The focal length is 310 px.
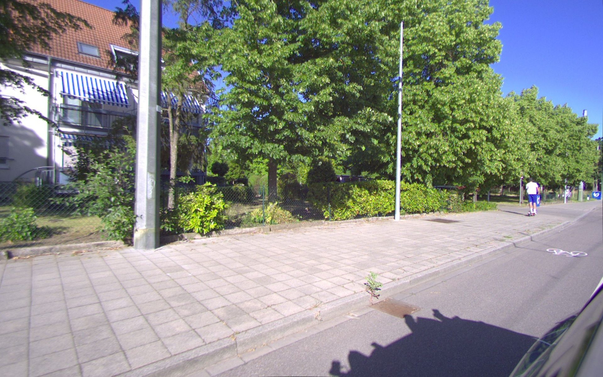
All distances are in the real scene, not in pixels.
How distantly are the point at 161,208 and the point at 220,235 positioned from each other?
1.42m

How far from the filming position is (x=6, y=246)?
543 cm

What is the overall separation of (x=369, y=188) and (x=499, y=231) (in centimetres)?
418

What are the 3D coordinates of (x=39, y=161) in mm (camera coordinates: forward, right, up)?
(15088, -12509, 1087)

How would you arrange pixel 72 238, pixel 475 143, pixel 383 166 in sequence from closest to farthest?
pixel 72 238 < pixel 475 143 < pixel 383 166

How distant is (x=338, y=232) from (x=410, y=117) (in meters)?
7.11

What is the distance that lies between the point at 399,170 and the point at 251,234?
678 cm

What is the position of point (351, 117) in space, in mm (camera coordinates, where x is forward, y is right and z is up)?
(8285, 1448, 1726)

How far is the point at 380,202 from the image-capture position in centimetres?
1158

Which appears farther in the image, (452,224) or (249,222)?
(452,224)

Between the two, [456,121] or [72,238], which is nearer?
[72,238]

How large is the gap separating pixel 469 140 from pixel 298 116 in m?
8.45

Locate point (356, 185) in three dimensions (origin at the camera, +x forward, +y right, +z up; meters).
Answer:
(10.76, 2.04, -0.03)

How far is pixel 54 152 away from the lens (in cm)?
1545

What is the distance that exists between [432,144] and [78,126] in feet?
52.1

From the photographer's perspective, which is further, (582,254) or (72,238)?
(582,254)

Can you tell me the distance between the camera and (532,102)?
25349mm

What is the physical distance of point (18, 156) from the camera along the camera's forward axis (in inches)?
574

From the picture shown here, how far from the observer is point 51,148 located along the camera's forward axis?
50.5 ft

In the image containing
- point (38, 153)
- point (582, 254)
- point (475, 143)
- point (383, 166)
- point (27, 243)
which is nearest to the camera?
point (27, 243)

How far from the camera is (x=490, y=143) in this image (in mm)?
13418

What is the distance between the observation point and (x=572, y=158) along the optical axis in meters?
29.0

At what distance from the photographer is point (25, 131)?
14.7 metres
